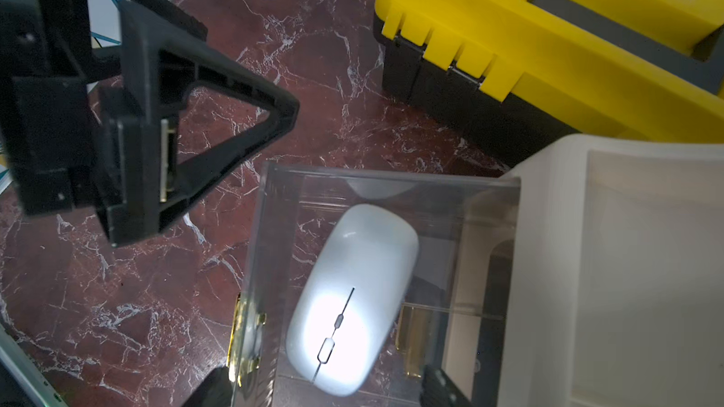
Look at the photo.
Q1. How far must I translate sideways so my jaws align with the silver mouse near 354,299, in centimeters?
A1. Right: 1.7 cm

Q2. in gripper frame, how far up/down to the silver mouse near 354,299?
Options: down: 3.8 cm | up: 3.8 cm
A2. down: 3.8 cm

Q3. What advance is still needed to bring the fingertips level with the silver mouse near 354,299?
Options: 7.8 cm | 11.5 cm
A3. 7.8 cm

